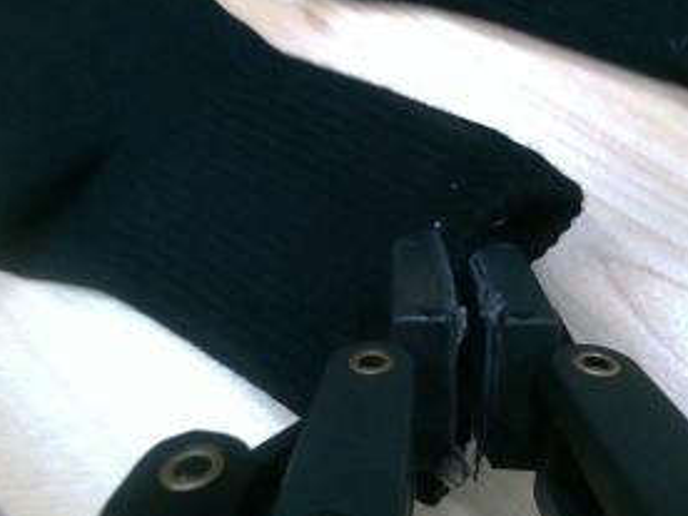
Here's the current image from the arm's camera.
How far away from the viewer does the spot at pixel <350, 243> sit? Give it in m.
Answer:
0.105 m
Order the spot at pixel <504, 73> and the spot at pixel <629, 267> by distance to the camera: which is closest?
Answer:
The spot at pixel <629, 267>
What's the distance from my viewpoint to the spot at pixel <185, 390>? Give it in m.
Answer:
0.126 m
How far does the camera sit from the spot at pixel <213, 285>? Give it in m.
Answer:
0.105 m
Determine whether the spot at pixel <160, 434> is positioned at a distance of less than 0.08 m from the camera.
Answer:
Nope
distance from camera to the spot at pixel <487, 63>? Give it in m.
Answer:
0.140 m
